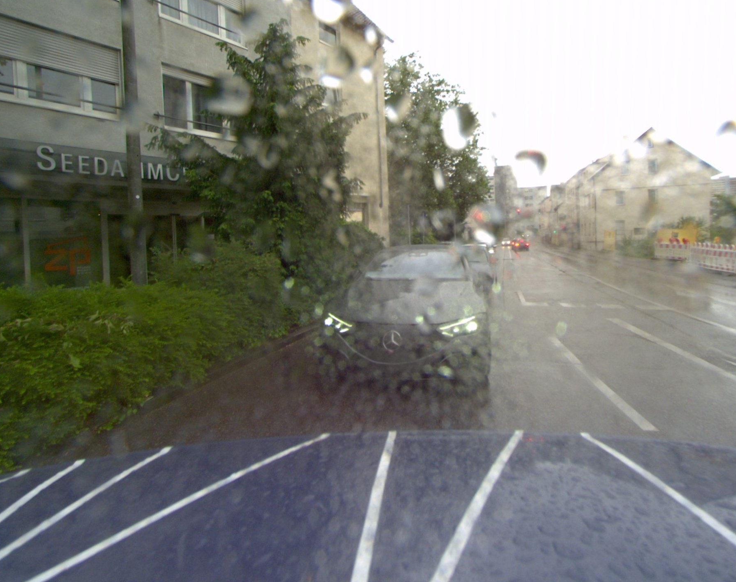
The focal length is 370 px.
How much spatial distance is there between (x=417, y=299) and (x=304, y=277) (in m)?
3.23

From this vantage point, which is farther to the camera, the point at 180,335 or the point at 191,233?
the point at 191,233

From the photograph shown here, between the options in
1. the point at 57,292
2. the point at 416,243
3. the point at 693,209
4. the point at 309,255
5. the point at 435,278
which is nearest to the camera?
the point at 435,278

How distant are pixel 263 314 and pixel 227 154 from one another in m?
5.91

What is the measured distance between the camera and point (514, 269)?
65.9ft

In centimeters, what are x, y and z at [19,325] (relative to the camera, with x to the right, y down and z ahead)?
(-296, 27, 352)

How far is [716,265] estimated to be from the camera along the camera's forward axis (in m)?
15.8

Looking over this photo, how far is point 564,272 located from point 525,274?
2.16 meters

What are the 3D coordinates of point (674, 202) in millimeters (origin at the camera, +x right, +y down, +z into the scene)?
(29030, -8292, 32520)

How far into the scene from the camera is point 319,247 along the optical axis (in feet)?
24.4

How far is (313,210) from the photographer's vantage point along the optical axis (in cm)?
699

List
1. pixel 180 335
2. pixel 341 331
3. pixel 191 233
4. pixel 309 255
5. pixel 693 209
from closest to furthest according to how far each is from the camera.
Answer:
pixel 341 331, pixel 180 335, pixel 309 255, pixel 191 233, pixel 693 209

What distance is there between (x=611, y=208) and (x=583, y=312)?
33418 millimetres

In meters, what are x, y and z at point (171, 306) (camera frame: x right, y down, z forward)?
(-2.34, 0.16, 4.76)

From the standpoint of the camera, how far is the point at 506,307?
9.09 meters

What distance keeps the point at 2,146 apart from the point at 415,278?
304 inches

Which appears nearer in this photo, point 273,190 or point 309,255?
point 273,190

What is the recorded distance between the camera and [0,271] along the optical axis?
9.29 meters

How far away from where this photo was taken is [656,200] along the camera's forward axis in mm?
33279

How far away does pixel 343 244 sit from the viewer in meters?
8.86

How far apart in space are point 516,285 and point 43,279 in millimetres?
13851

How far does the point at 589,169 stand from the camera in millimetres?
37571

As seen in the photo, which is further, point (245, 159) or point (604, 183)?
point (604, 183)
